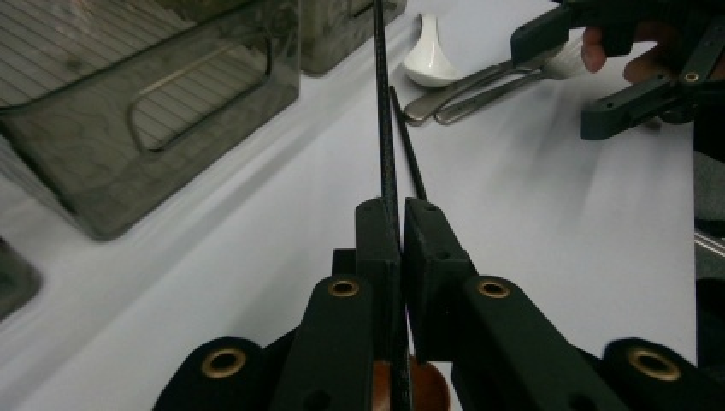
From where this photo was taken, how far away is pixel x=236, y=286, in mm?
168
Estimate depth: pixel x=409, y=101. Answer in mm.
265
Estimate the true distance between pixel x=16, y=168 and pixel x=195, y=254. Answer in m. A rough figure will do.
0.08
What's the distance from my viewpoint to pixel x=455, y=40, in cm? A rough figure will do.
32
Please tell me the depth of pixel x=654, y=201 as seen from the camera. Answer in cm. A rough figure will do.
24
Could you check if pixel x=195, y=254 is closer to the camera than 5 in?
nope
